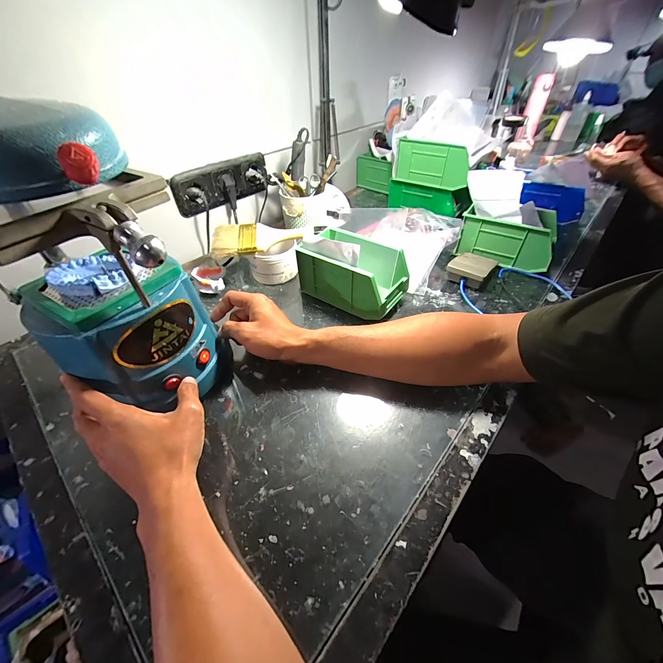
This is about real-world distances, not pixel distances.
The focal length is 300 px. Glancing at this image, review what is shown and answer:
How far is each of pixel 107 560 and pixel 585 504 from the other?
613mm

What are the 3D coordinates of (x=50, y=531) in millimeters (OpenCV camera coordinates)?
(-265, 189, 281)

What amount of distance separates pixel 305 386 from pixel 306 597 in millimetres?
209

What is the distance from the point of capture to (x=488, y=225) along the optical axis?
544 mm

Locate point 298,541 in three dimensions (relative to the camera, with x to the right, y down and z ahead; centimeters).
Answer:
(-3.0, 19.0, 27.1)

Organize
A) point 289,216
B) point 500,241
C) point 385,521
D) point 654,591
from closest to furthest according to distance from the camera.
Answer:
point 654,591 < point 385,521 < point 500,241 < point 289,216

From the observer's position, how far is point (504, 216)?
528mm

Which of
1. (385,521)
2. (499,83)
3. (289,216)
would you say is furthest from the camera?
(499,83)

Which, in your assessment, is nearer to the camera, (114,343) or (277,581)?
(277,581)

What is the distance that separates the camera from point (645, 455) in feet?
0.81

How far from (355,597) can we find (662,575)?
0.21 metres

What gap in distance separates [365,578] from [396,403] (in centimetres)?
17.7

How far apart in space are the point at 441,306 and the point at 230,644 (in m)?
0.47

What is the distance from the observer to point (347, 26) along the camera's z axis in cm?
62.9

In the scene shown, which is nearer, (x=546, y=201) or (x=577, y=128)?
(x=546, y=201)

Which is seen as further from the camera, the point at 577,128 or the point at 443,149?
the point at 577,128

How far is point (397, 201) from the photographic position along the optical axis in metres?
0.73

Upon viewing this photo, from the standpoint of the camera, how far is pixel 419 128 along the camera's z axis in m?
0.63

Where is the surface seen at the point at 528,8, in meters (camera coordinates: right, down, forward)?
(0.576, -0.944, 0.872)

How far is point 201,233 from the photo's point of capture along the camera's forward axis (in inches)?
25.13

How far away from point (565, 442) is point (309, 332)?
1055 millimetres

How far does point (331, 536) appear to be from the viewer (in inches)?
10.76

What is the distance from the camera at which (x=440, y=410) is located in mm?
361
